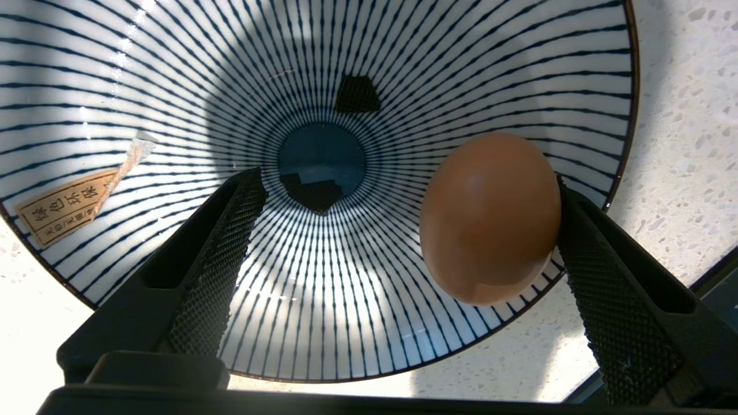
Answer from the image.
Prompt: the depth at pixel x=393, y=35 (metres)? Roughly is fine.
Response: That's 0.12 meters.

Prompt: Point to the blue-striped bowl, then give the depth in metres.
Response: x=173, y=87, 0.12 meters

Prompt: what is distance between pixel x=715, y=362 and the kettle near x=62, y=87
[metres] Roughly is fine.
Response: I don't see any kettle in this image.

